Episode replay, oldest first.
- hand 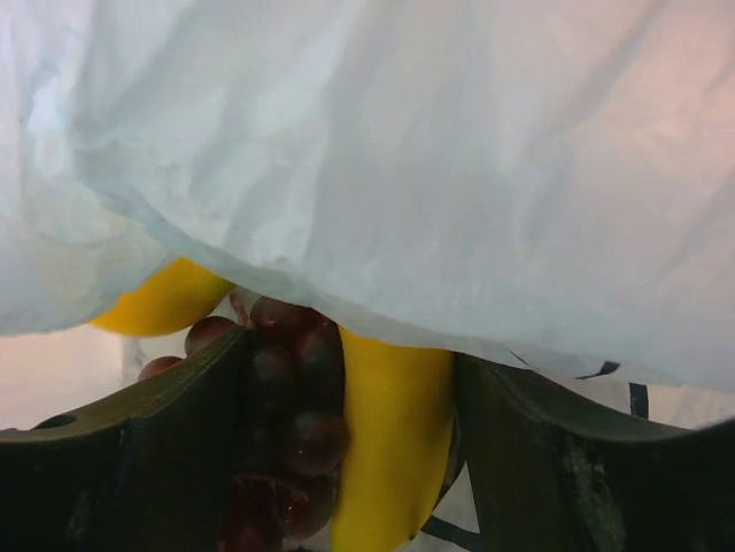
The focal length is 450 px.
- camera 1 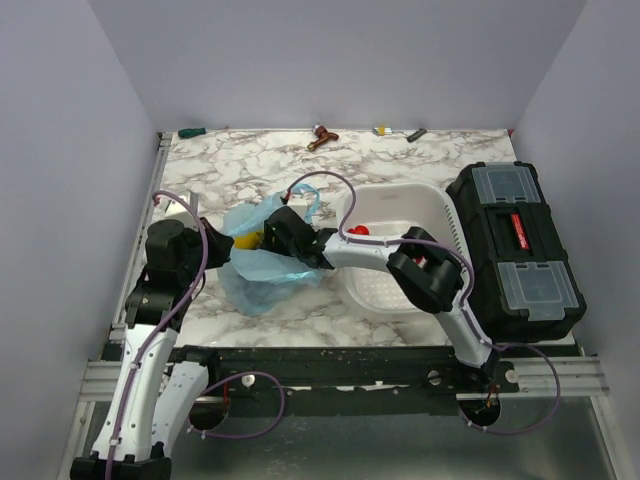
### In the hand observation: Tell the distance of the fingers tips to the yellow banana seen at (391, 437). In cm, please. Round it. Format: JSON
{"value_cm": 4}

